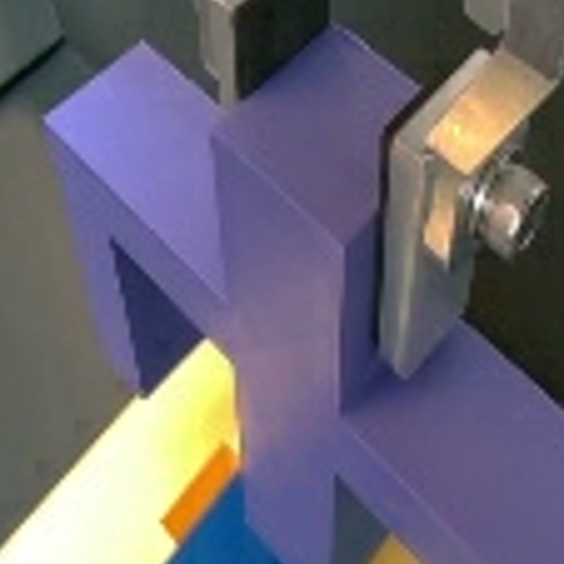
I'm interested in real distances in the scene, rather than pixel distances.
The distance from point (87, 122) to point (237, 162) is 0.07 metres.
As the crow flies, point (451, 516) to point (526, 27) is 0.06 metres.
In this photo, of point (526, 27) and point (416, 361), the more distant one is point (416, 361).
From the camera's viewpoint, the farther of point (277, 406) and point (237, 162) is point (277, 406).
